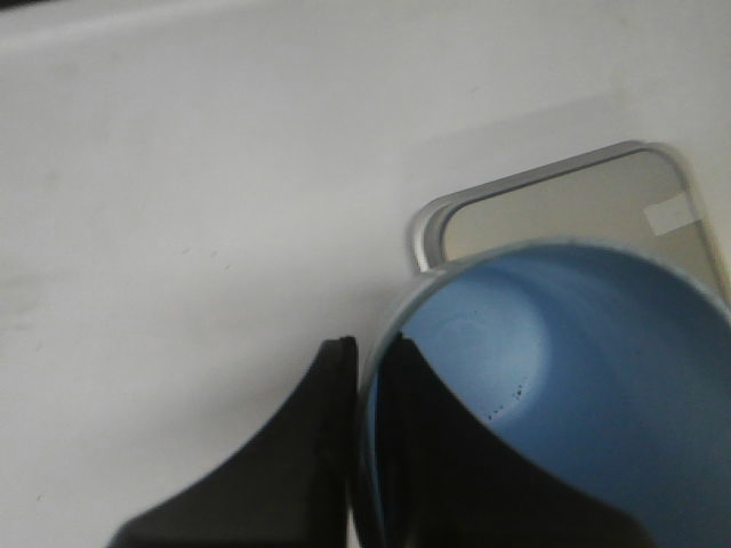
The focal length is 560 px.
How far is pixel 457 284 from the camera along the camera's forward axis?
18.4 cm

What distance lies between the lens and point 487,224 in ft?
0.867

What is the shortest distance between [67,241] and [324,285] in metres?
0.122

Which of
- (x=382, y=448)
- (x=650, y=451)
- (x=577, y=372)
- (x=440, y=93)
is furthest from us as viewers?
(x=440, y=93)

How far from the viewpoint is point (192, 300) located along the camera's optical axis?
27.1 centimetres

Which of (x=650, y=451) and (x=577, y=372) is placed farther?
(x=577, y=372)

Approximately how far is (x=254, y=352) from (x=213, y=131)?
11.2 centimetres

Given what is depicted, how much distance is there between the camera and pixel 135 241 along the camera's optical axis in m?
0.270

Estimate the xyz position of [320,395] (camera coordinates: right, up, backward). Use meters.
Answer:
(-0.008, -0.025, -0.095)

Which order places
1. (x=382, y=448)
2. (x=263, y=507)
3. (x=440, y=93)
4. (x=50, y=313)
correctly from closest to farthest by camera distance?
(x=263, y=507)
(x=382, y=448)
(x=50, y=313)
(x=440, y=93)

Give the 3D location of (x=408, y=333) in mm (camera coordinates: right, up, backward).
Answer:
(14, -28, -182)

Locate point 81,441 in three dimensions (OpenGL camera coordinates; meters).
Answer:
(-0.127, -0.086, -0.253)

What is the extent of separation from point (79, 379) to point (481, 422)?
0.753ft

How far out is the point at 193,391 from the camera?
0.868 feet

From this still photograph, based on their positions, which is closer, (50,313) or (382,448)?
(382,448)

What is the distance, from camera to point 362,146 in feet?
0.978

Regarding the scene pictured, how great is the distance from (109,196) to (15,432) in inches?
4.42

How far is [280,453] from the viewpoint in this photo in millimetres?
75

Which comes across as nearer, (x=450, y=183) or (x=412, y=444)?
(x=412, y=444)

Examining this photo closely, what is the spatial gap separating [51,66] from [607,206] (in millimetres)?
278

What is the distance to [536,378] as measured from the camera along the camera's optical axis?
180 mm

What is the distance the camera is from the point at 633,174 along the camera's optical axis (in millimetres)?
281

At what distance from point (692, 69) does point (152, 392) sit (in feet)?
1.170
